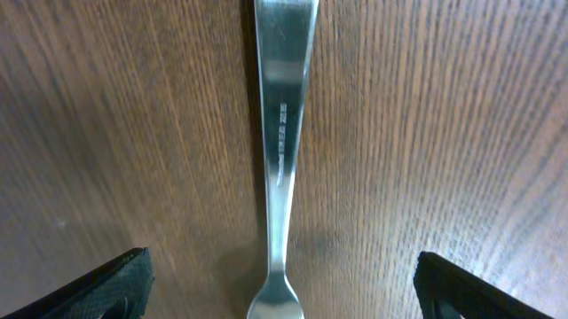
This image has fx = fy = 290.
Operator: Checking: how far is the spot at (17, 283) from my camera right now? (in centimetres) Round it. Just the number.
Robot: 13
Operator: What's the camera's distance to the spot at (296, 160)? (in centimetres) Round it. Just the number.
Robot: 11
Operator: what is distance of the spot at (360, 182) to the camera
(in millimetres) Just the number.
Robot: 116
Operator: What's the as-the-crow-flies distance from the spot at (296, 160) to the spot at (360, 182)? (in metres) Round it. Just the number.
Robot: 0.03
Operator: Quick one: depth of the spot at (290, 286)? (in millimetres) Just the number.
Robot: 138
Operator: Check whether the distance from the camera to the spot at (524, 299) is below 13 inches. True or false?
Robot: true
